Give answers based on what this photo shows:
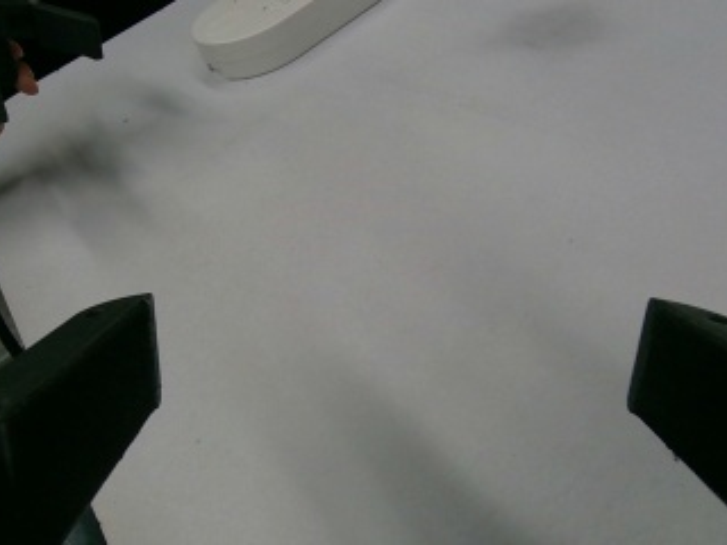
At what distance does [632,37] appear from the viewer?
27.3 cm

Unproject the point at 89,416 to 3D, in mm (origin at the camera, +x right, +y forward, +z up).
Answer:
(-40, 70, -21)

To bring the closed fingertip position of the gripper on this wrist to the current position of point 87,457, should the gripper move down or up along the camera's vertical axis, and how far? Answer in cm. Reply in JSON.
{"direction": "down", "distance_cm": 2.1}

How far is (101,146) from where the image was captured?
14.54 inches

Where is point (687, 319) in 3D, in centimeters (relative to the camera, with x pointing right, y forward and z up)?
(5.2, 8.1, -0.8)

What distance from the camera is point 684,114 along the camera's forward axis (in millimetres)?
228

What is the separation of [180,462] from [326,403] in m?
0.06

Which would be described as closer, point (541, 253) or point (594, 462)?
point (594, 462)

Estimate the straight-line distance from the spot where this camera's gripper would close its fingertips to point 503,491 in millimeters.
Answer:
82

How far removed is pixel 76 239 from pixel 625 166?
0.30m

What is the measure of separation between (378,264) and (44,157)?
0.32 meters

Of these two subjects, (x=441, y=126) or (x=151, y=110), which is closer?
(x=441, y=126)

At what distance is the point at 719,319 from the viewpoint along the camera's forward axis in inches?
3.25

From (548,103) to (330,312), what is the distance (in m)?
0.16

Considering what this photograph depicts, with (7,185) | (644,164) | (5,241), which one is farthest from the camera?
(7,185)

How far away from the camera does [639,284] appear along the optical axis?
18.3cm

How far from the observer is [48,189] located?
350 millimetres

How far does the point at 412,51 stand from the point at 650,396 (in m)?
0.29

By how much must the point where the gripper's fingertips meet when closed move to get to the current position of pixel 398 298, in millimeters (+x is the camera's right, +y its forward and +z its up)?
(11, 95, -4)

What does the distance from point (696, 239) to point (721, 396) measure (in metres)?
0.14

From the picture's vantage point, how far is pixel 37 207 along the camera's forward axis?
1.108ft

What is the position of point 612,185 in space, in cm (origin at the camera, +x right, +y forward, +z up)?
(10.6, 21.4, 3.7)

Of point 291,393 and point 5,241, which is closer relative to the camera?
point 291,393

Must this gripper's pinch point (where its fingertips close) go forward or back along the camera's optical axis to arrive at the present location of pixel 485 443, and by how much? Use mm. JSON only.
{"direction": "forward", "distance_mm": 50}

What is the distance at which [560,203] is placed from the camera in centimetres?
21.5

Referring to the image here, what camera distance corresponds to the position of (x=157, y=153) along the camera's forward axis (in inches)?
13.27

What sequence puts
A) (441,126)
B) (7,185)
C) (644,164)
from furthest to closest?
1. (7,185)
2. (441,126)
3. (644,164)
